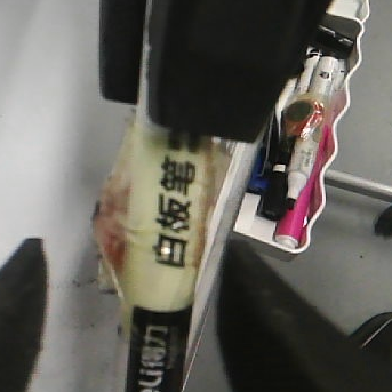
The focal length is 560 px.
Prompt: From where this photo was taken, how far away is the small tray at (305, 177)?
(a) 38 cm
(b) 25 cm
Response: (a)

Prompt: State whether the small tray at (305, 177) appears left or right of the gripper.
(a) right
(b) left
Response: (a)

